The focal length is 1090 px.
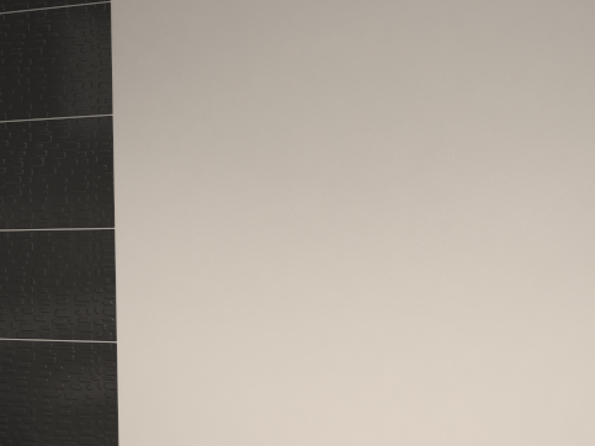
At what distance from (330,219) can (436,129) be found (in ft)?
1.03

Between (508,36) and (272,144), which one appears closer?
(508,36)

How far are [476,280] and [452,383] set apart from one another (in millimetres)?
232

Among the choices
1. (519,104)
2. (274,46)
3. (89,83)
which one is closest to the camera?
(519,104)

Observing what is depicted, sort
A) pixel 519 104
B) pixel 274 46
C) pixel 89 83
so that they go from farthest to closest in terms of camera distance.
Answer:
pixel 89 83 > pixel 274 46 > pixel 519 104

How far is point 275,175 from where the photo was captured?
2.53 metres

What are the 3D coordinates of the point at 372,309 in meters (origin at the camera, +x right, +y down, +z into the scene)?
(0.17, 0.19, 2.45)

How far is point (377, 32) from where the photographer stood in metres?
2.44

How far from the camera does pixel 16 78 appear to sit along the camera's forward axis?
9.10ft

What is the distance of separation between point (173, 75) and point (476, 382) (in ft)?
3.31

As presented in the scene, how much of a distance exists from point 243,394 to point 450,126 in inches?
31.0

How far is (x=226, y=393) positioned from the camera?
258 centimetres

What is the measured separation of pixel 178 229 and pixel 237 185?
19 centimetres

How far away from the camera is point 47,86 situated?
8.99ft

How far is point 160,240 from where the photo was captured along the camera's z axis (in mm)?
2635

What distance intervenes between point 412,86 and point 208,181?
1.76 ft

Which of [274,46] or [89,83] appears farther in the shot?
[89,83]

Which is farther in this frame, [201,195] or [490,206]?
[201,195]

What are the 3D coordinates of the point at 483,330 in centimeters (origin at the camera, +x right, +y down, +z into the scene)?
(40, 23, 236)

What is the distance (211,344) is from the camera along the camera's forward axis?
8.50ft

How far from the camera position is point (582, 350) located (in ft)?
7.52

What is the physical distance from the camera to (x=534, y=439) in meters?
2.33

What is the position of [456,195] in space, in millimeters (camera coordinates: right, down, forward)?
(345, -61, 2382)
